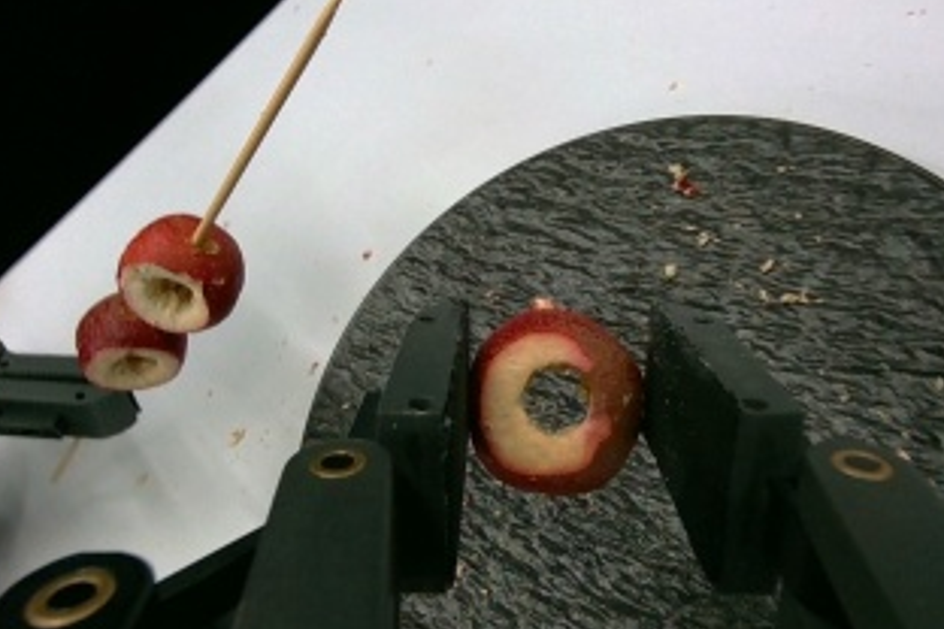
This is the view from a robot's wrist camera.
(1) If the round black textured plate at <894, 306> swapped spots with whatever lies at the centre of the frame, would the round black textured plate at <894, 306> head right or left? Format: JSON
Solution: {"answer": "left"}
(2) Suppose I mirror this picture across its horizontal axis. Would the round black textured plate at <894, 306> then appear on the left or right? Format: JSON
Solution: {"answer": "right"}
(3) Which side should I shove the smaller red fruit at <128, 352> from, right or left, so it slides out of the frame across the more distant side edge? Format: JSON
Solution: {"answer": "left"}
